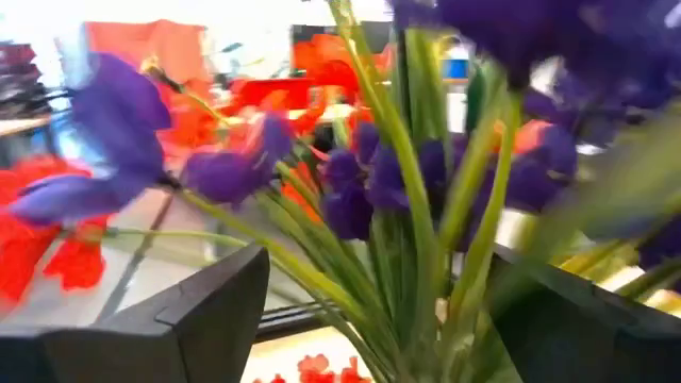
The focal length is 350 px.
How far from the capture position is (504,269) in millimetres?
89

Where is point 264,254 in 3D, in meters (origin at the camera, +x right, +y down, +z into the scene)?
(-0.023, 0.017, 0.099)

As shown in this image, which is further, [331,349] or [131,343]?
[331,349]

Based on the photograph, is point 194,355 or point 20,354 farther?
point 194,355

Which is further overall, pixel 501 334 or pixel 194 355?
pixel 501 334

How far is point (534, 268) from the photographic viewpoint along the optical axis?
82 mm

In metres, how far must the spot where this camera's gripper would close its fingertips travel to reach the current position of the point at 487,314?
0.04

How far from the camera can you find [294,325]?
0.39 metres

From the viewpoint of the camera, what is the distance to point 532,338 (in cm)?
7.9

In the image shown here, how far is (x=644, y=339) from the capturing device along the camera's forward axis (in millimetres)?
54

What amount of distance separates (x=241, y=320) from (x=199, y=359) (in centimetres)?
1.8

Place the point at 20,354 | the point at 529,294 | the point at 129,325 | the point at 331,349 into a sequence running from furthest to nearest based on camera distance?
1. the point at 331,349
2. the point at 529,294
3. the point at 129,325
4. the point at 20,354

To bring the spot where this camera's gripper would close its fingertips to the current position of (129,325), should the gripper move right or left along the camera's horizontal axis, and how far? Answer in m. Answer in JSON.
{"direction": "left", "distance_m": 0.046}

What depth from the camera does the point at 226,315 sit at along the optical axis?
0.245 ft

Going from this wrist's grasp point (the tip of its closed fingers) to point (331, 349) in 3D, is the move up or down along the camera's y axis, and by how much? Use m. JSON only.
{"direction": "down", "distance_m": 0.146}

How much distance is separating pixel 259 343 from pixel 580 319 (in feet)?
1.21

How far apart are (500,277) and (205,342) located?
0.07 metres

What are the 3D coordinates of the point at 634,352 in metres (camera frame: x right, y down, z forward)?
(0.047, 0.025, 0.055)

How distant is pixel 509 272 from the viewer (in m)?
0.09

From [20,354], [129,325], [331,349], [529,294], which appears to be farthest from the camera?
[331,349]

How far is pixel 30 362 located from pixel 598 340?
0.273 ft

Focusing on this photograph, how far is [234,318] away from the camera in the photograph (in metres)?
0.08

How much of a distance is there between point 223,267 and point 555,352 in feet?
0.25

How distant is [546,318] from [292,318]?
0.36m

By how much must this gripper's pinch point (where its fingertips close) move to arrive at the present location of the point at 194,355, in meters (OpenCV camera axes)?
(-0.038, 0.011, -0.046)

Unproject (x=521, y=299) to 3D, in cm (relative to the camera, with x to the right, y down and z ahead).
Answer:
(4.3, 2.5, 8.3)

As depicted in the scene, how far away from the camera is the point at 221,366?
0.07m
